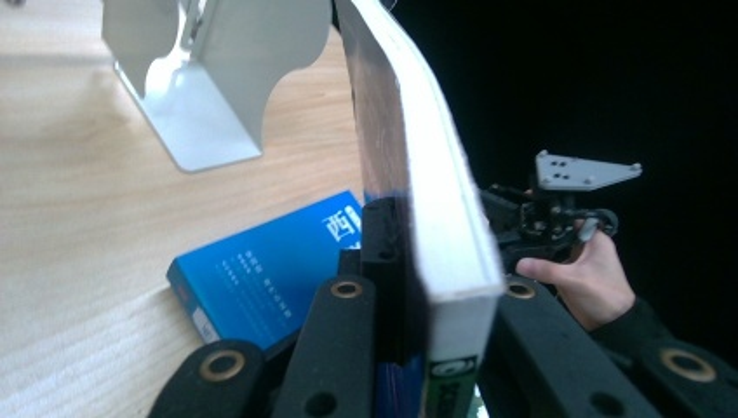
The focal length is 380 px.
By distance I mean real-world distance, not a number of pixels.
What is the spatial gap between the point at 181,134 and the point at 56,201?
0.115 m

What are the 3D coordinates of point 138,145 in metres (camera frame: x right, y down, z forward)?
(-0.194, -0.053, 0.316)

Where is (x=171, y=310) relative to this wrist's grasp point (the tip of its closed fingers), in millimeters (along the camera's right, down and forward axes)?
(-148, 65, 149)

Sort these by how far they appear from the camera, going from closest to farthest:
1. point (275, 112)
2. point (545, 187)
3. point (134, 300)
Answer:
point (134, 300) → point (545, 187) → point (275, 112)

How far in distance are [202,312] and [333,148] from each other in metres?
0.273

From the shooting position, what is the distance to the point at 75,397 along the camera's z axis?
0.689 ft

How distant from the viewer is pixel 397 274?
0.081m

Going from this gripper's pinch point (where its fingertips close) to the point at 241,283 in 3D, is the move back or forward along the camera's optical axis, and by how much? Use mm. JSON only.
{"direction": "forward", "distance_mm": 142}

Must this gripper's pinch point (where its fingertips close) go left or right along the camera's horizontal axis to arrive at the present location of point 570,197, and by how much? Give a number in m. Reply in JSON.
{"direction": "right", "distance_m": 0.162}

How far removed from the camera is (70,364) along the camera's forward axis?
0.710 ft

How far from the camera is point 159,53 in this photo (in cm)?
27.8

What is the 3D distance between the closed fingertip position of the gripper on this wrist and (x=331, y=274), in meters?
0.197

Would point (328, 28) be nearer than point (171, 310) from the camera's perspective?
No

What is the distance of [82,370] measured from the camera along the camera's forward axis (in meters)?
0.218

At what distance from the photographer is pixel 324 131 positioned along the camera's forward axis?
472 millimetres

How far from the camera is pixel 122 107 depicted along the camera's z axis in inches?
12.87

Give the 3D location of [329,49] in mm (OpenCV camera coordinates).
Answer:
(-61, -251, 594)

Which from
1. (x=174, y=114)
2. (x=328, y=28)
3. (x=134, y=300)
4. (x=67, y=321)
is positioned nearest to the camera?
(x=67, y=321)

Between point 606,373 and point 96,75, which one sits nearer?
point 606,373

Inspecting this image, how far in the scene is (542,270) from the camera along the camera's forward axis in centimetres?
32.2

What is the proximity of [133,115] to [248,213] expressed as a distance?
0.428 feet

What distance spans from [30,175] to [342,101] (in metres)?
0.361

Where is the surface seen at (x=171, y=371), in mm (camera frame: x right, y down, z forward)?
(-128, 106, 242)

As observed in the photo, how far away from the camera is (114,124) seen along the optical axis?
1.030 ft

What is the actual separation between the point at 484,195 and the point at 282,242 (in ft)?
0.706

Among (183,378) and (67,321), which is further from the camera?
(67,321)

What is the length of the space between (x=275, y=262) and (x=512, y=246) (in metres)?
0.204
